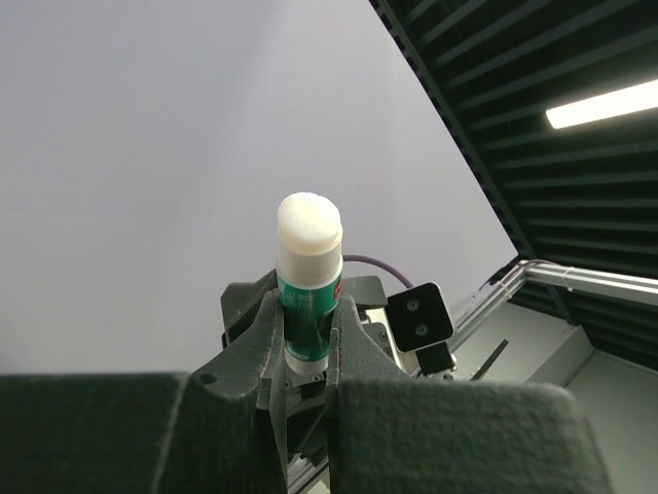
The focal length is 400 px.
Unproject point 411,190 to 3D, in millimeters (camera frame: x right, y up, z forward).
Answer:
(166, 128, 844)

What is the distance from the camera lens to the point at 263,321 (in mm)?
110

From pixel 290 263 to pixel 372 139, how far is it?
73.8 centimetres

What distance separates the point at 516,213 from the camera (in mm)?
2921

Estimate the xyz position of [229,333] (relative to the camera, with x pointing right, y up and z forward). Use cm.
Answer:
(-5.4, -4.3, 21.2)

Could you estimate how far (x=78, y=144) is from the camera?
67.0 cm

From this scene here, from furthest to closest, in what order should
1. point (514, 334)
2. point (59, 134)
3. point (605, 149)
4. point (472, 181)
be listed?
point (514, 334), point (605, 149), point (472, 181), point (59, 134)

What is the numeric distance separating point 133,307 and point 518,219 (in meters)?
2.839

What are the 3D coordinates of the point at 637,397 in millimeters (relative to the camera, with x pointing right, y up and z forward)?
(2161, -1031, 2818)

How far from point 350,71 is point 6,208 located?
645 mm

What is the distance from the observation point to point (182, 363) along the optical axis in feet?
2.502

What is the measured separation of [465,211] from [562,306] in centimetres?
273.3

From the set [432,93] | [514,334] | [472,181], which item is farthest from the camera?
[514,334]

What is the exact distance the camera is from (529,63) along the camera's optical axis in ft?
6.657

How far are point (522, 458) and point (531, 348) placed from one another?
3.660 metres

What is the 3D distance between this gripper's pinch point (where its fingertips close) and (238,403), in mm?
107

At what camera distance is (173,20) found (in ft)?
2.246

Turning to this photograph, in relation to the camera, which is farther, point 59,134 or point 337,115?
point 337,115

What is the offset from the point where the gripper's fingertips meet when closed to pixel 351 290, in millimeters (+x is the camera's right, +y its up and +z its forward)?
(18, -4, 92)

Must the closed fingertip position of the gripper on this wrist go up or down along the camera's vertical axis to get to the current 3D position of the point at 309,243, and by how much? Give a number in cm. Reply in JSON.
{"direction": "up", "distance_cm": 2.1}

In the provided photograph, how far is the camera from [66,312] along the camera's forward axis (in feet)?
2.280

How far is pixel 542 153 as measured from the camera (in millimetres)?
2364

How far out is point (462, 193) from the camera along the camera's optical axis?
879 millimetres

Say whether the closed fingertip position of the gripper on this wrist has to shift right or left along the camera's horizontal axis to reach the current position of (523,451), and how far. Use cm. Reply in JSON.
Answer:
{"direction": "right", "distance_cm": 2.1}

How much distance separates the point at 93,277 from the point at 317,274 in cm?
72.1

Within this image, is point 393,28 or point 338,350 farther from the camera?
point 393,28
